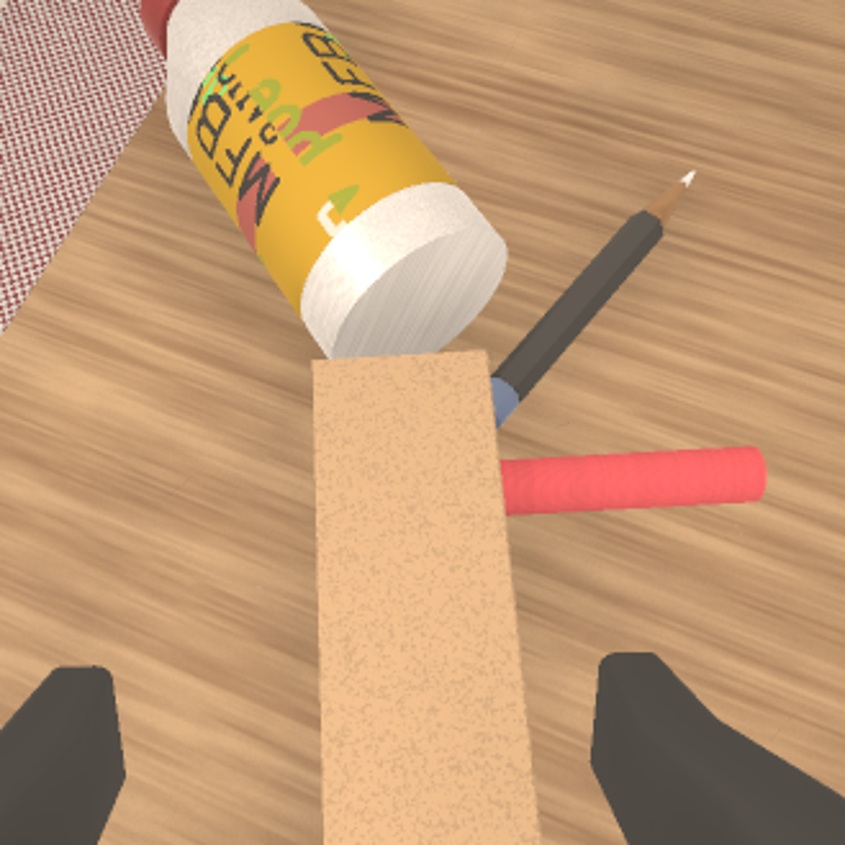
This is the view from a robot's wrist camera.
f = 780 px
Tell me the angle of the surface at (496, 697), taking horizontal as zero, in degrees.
0°.
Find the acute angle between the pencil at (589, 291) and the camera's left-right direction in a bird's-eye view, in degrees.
51°.
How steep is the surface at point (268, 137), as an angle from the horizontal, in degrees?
30°.
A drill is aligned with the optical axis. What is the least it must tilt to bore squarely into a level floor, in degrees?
26°.
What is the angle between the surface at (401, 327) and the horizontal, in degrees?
90°.
